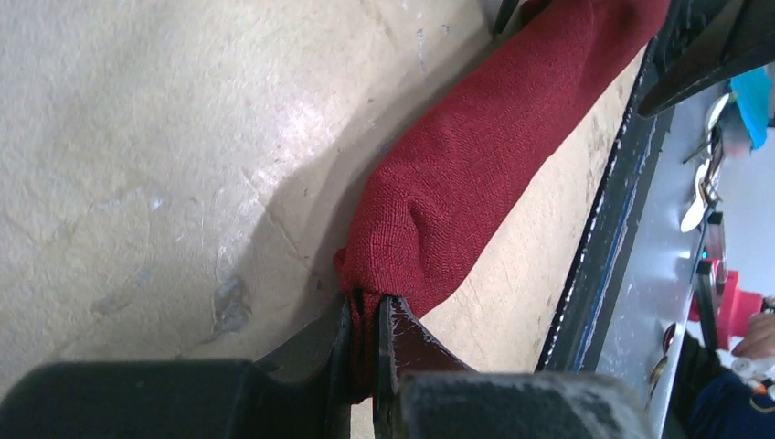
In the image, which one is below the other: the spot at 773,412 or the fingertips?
The spot at 773,412.

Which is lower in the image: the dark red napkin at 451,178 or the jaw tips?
The jaw tips.

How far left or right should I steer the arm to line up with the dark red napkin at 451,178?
30mm right.

